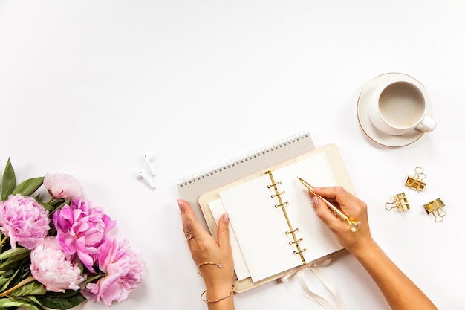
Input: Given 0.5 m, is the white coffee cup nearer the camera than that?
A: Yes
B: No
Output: B
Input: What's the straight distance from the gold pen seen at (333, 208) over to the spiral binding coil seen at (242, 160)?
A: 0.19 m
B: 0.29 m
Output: A
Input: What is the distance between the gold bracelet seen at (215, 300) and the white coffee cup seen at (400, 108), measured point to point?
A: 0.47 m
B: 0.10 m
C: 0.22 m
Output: A
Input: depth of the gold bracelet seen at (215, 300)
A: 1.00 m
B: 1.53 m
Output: A
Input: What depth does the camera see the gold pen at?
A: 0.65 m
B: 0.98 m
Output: B
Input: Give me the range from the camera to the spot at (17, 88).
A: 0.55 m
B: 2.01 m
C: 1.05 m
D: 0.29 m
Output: C
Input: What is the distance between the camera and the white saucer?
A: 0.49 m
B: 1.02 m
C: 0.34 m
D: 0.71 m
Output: B
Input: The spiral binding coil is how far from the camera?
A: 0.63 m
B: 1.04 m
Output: B
